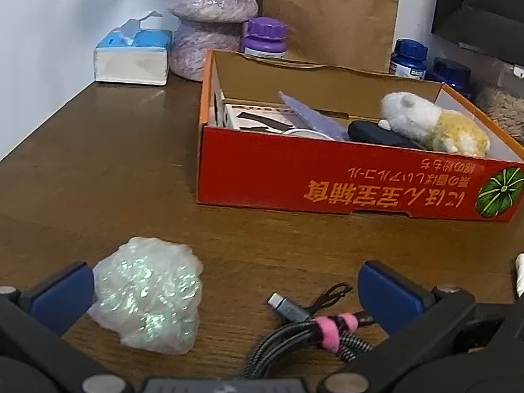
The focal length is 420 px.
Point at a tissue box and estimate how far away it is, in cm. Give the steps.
Pixel: (132, 53)
Edge pixels: (130, 83), (134, 20)
Apparent size = √((134 - 130)² + (83 - 20)²) = 63 px
Real size ≈ 8.7 cm
Depth = focal length · real size / apparent size = 420 · 8.7 / 63 = 58.0 cm
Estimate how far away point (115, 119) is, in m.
0.461
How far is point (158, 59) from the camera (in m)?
0.544
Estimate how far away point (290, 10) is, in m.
0.572
